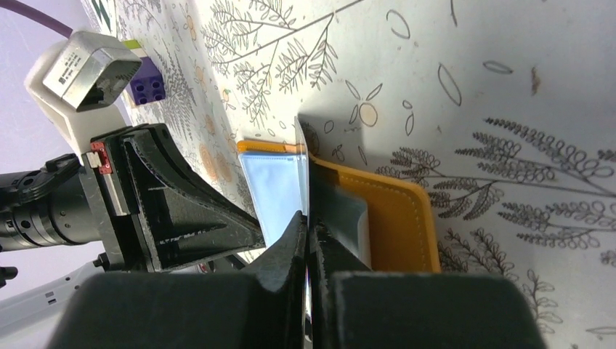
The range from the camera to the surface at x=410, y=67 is 3.9 in.
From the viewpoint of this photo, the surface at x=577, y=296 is 3.3 in away.
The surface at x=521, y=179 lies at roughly 3.3 in from the camera.
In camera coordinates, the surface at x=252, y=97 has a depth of 7.4 in.
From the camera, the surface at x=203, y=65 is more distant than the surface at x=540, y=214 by 5.8 in.
